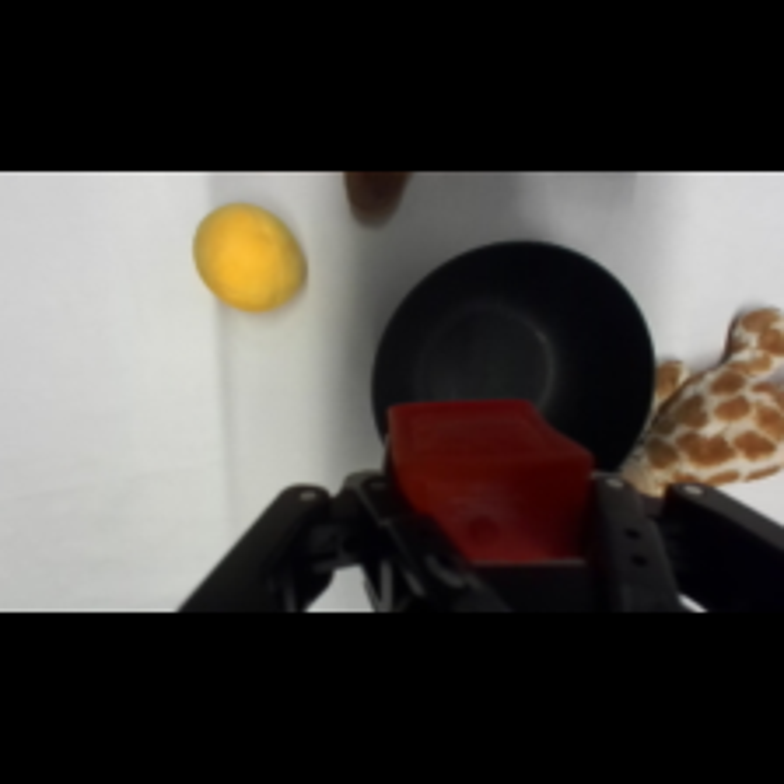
Please tell me the depth of the yellow ball as seen from the camera. Reply in plain English. -> 0.250 metres, roughly.
How wide does the yellow ball measure? Reply in plain English. -> 0.060 metres
Quick one: depth of the round matte black bowl? Reply in plain English. -> Its depth is about 0.297 metres.
Ranking the spotted giraffe-patterned soft toy and the small bright red cube by distance from the camera, which comes out farther? Reply in plain English. -> It's the spotted giraffe-patterned soft toy.
